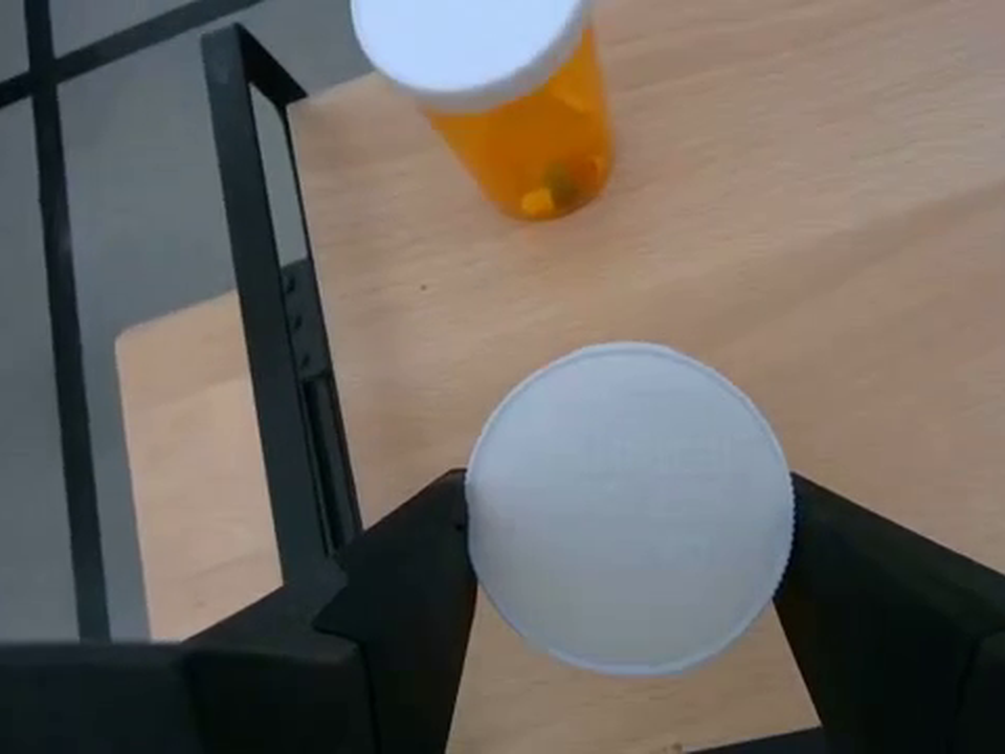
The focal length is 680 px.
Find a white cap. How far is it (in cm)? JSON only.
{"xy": [627, 509], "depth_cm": 9.0}
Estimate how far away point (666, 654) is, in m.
0.088
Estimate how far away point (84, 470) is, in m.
1.396
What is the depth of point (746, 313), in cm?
15.6
